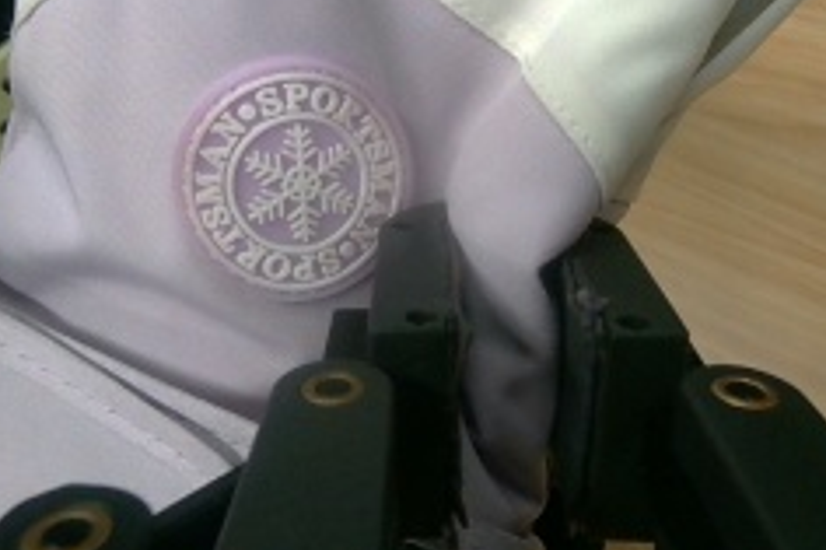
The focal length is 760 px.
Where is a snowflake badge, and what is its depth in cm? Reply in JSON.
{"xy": [295, 183], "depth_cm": 8.8}
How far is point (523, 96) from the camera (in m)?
0.09
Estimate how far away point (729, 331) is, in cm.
28.0
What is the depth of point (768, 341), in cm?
27.4
